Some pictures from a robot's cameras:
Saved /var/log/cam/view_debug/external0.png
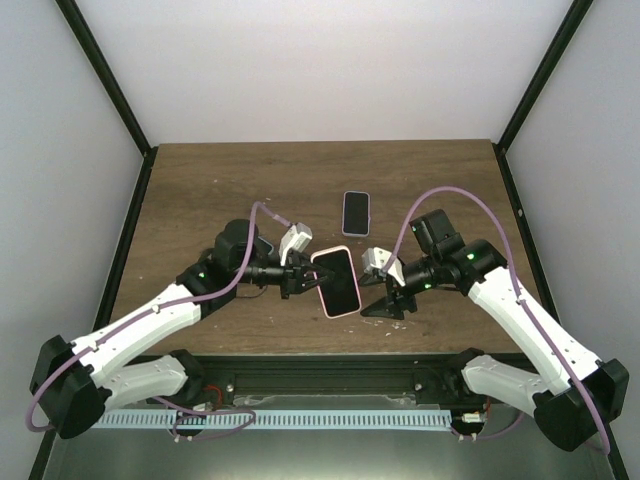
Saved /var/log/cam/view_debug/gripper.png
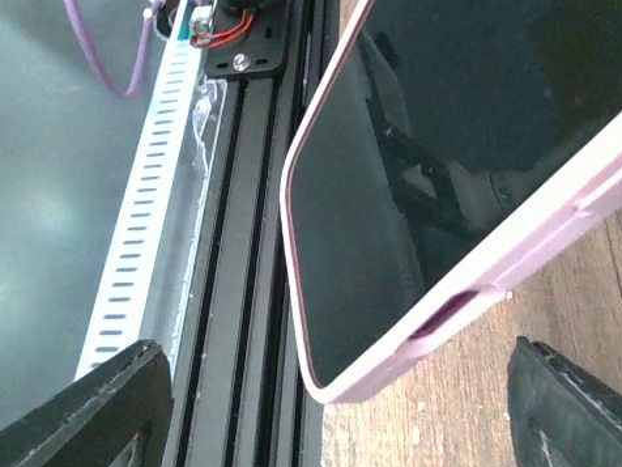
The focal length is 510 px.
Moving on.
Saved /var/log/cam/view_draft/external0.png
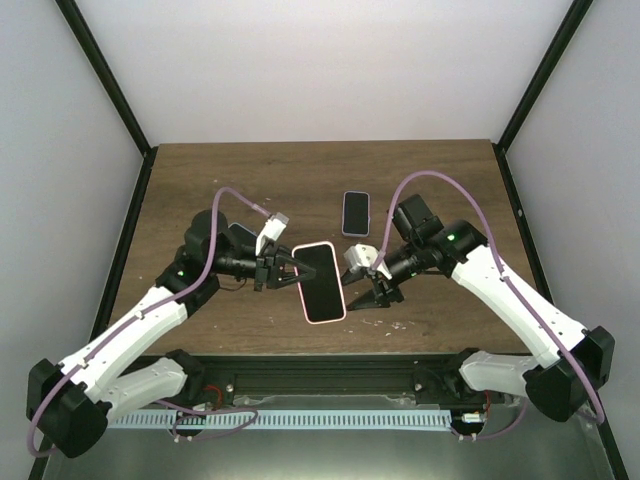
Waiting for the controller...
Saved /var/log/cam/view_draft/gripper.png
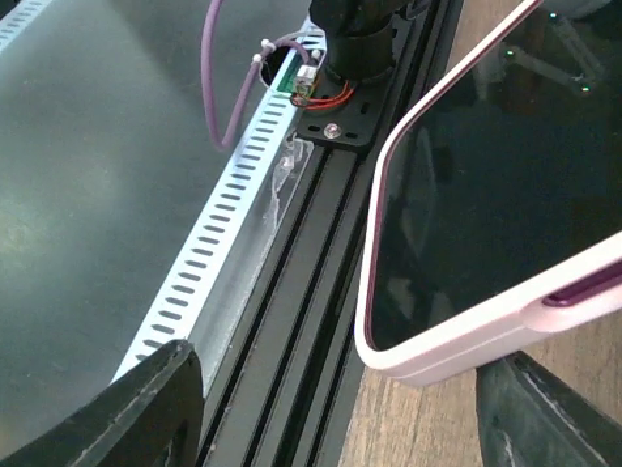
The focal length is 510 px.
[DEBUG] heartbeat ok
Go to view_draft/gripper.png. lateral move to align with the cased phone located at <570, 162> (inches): right: 1.5
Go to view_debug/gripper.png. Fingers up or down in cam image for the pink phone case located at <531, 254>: up
